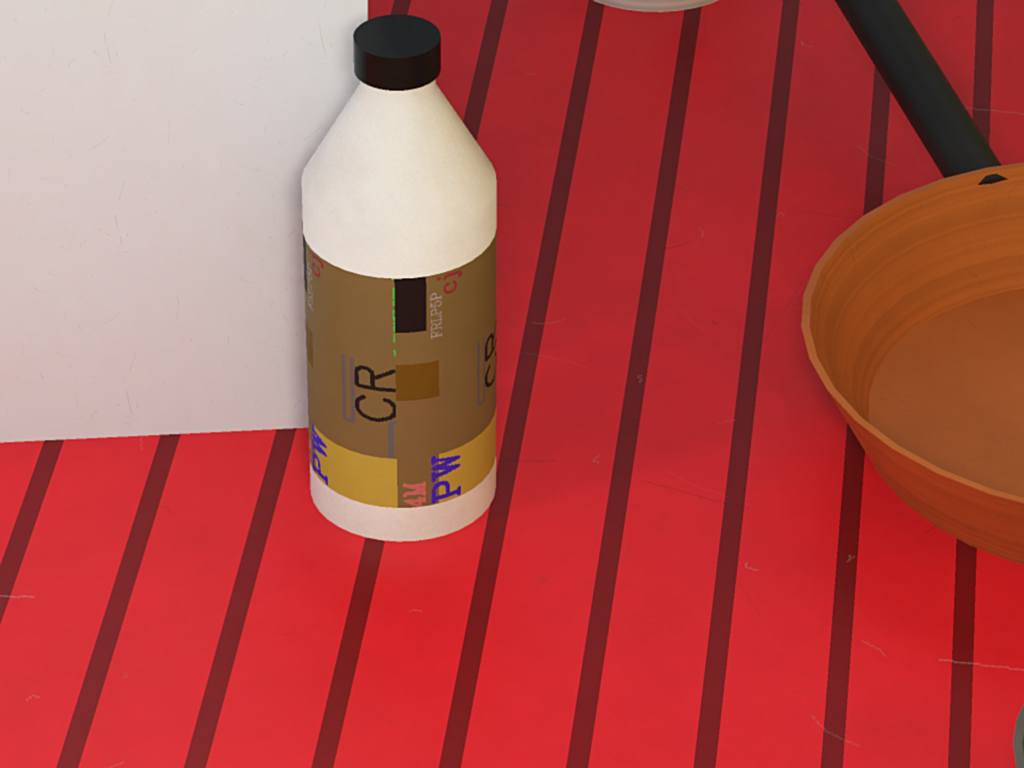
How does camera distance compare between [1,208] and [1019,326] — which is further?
[1019,326]

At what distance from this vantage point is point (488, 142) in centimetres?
171.4

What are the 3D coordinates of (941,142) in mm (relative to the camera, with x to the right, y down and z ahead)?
(170, -96, 1630)

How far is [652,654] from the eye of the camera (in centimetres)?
143.3

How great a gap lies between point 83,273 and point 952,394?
1.088 feet

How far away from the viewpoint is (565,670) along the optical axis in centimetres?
142.6

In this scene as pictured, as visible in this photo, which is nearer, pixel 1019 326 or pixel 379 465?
pixel 379 465

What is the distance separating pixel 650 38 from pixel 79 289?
0.377m

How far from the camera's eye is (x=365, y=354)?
1.442 meters

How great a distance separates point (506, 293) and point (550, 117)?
0.136 metres

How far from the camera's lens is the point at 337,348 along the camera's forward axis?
144.8 cm

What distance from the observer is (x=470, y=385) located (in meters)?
1.461

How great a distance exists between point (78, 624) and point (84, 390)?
11.5cm

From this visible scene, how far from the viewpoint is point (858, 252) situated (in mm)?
1576

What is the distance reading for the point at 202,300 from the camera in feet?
4.949

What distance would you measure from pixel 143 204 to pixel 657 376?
0.717 ft

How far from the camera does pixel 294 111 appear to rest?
4.810 ft

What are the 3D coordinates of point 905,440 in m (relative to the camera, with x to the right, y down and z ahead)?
(0.147, 0.021, 1.533)

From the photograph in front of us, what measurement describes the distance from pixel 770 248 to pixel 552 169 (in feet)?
0.346

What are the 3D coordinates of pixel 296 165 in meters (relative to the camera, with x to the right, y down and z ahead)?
(-0.078, -0.079, 1.479)
